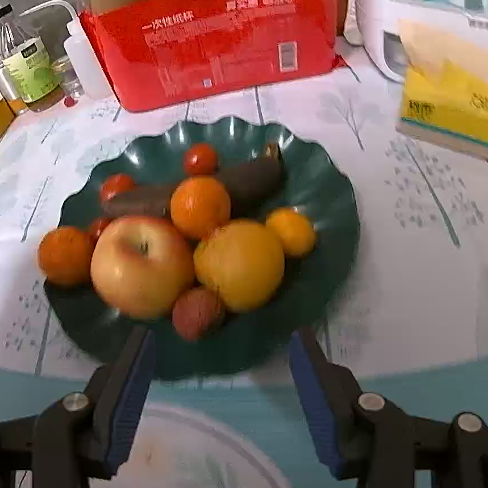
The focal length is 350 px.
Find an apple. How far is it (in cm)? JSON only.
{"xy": [142, 267], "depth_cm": 19.1}
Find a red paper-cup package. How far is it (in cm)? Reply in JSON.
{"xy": [187, 8], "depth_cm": 29.1}
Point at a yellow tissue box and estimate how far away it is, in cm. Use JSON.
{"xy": [452, 108], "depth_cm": 24.7}
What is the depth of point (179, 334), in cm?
20.1
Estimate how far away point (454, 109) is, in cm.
24.6
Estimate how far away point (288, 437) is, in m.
0.172
